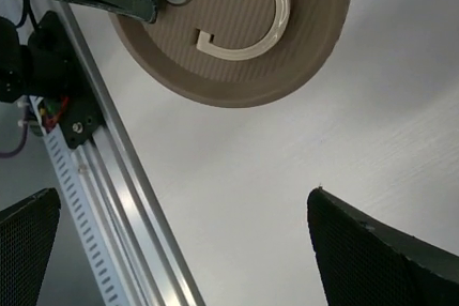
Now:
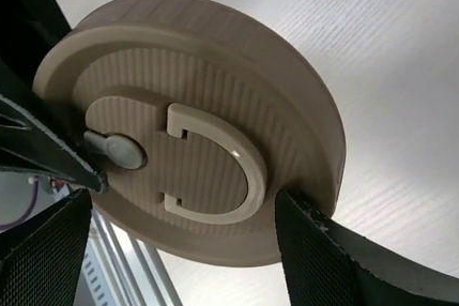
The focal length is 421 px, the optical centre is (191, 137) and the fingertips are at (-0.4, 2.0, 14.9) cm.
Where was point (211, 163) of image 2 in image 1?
out of view
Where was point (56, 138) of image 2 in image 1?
out of view
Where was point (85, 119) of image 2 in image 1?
out of view
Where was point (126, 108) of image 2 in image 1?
out of view
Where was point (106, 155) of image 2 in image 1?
out of view
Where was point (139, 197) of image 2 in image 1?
[176, 39]
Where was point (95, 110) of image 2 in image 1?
out of view
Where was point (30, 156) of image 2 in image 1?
out of view
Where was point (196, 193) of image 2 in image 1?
[228, 27]
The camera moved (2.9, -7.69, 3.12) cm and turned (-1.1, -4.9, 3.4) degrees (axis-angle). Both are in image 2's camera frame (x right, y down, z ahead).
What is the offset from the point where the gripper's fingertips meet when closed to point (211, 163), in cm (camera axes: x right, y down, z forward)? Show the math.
Same point in image 1: out of view, so can't triangulate
Estimated depth ≈ 14.0 cm
Right of the camera = (x − centre x) × depth / focal length = (211 − 191) × 14.0 / 421 = 0.7 cm
Down from the camera = (y − centre y) × depth / focal length = (163 − 137) × 14.0 / 421 = 0.9 cm
Offset = (right, down, depth) − fingertips = (0.7, 0.9, 14.0) − (-0.4, 2.0, 14.9) = (1.1, -1.1, -0.9) cm
Would the fingertips close on that exact spot? maybe
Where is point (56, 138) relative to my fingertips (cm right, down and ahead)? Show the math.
Same point in image 1: out of view, so can't triangulate
Estimated depth ≈ 15.1 cm
Right of the camera = (x − centre x) × depth / focal length = (56 − 191) × 15.1 / 421 = -4.8 cm
Down from the camera = (y − centre y) × depth / focal length = (138 − 137) × 15.1 / 421 = 0.0 cm
Offset = (right, down, depth) − fingertips = (-4.8, 0.0, 15.1) − (-0.4, 2.0, 14.9) = (-4.4, -2.0, 0.2) cm
Would the fingertips close on that exact spot? no
